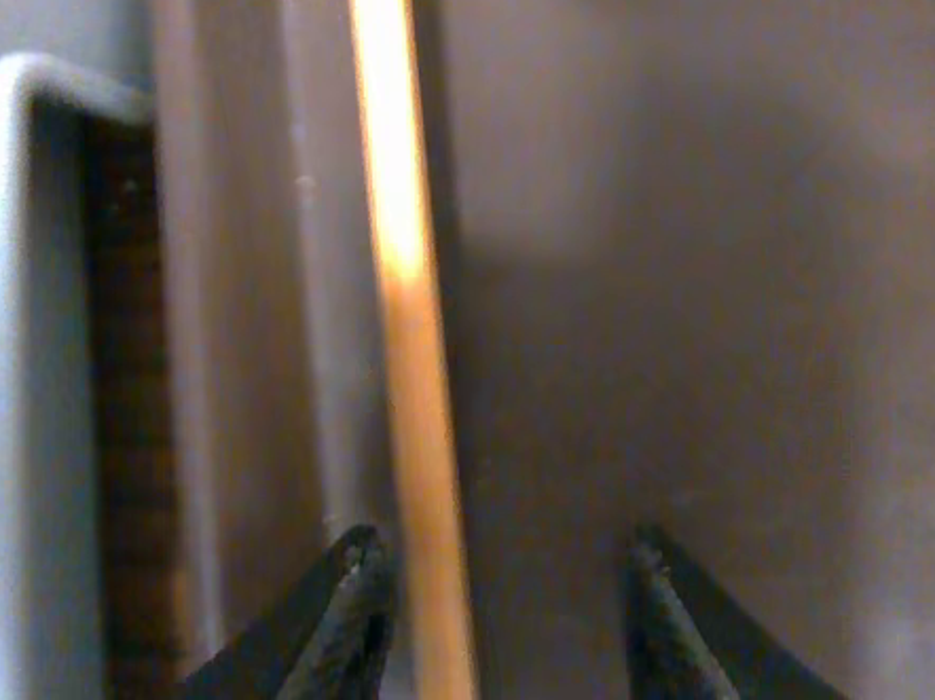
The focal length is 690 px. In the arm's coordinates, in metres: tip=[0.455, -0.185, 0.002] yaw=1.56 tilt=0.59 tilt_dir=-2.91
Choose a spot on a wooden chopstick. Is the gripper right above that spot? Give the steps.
Wooden chopstick: at (409, 320)
Where the gripper would land: (489, 563)
Offset right in the image ≈ -0.011 m
Offset up in the image ≈ 0.033 m
Image right, in the arm's axes = (cos(yaw), sin(yaw)) = (cos(1.56), sin(1.56)) = (0.011, 1.000)
Image up, in the arm's axes = (-sin(yaw), cos(yaw)) = (-1.000, 0.011)
Move = offset right × image right + offset up × image up = -0.011 × (0.011, 1.000) + 0.033 × (-1.000, 0.011) = (-0.033, -0.011) m
New position = tip + move = (0.455, -0.185) + (-0.033, -0.011) = (0.422, -0.196) m
Length of the move = √((-0.033)² + (-0.011)²) = 0.035 m
Lined up (within 0.02 m)? 0.035 ≥ 0.02, so no
